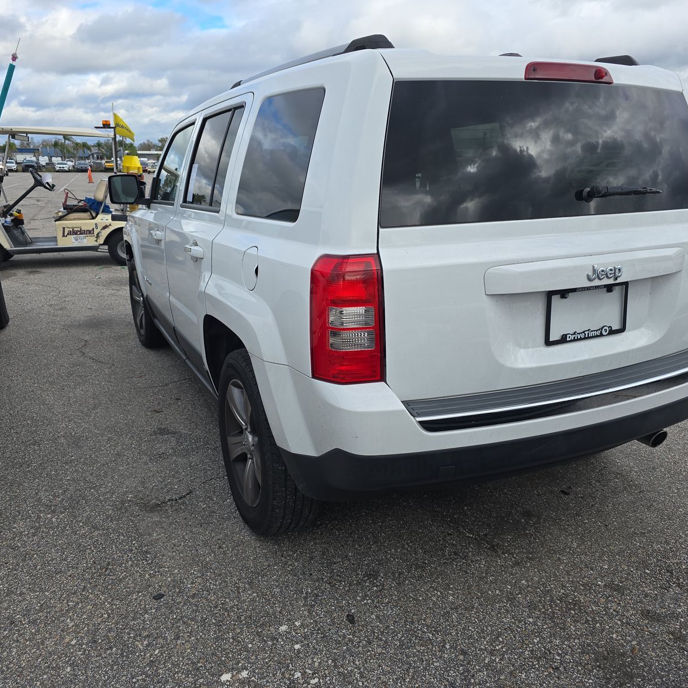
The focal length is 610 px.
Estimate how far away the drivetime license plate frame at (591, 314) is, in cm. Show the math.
Edges: (546, 319), (626, 308)
Actual size ~ 23.1 cm
Apparent size = sqrt((626 - 546)**2 + (319 - 308)**2) = 81 px
Depth = focal length * actual size / apparent size = 610 * 23.1 / 81 = 174.0 cm
